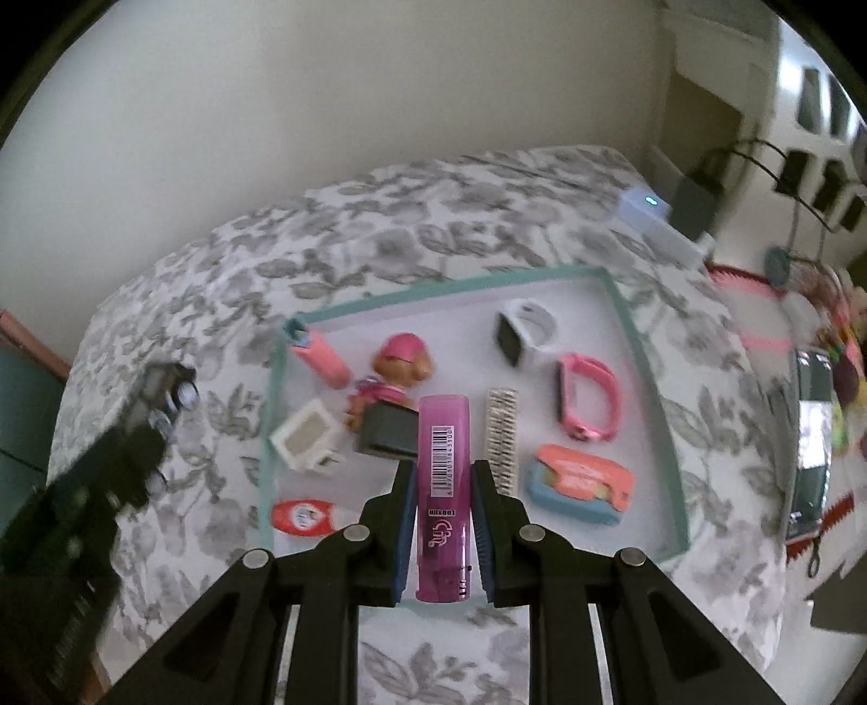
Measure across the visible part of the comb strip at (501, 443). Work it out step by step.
Real size: about 2.2 cm
Edges: (483, 443), (517, 443)
Apparent size = 517 - 483 = 34 px
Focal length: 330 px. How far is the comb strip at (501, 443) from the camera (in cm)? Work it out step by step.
Depth = focal length * real size / apparent size = 330 * 2.2 / 34 = 21.4 cm
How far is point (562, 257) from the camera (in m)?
0.29
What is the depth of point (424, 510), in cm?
11.5
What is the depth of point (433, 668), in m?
0.17
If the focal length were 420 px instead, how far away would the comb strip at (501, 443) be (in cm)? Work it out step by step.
Depth = focal length * real size / apparent size = 420 * 2.2 / 34 = 27.2 cm
